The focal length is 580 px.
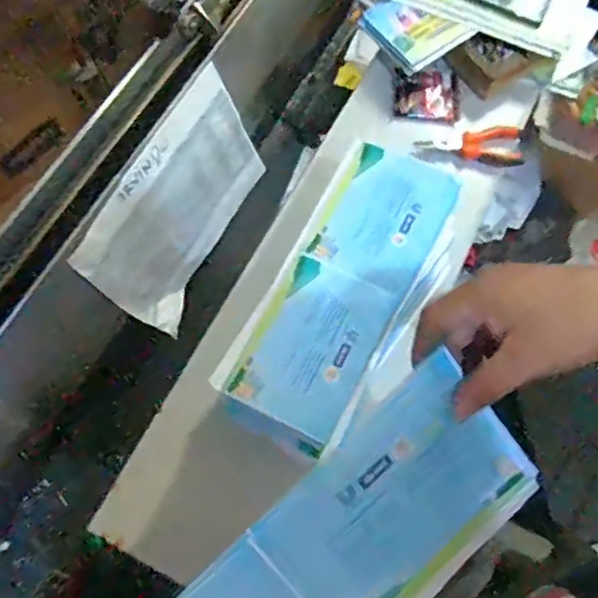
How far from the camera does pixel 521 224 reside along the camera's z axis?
137.8 cm

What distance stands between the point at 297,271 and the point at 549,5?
635 millimetres

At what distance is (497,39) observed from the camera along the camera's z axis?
32.51 inches

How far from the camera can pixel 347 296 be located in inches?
21.90

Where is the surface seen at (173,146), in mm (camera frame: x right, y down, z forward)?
(-149, -183, 700)

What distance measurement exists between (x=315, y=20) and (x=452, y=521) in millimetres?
888

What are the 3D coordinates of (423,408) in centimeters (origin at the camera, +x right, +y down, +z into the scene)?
(7.7, 6.7, 36.0)

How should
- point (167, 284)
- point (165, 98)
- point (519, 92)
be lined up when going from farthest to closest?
point (519, 92)
point (167, 284)
point (165, 98)

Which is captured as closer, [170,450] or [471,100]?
[170,450]

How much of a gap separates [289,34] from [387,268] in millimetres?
568

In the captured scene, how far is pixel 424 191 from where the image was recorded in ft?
1.97

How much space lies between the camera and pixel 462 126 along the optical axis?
2.736 feet

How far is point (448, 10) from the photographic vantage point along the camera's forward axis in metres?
0.83

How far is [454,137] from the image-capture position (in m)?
0.82

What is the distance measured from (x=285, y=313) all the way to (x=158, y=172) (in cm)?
26.0

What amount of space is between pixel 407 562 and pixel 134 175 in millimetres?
488

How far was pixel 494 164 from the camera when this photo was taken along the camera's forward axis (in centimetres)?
80.8

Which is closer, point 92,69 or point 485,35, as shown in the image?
point 485,35

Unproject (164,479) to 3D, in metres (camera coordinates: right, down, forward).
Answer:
(-0.150, 0.203, 0.678)

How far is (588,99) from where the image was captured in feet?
3.99

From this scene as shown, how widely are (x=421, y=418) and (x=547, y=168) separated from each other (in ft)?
3.97

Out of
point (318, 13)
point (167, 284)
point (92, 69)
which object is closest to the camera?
point (167, 284)

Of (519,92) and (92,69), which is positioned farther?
(92,69)
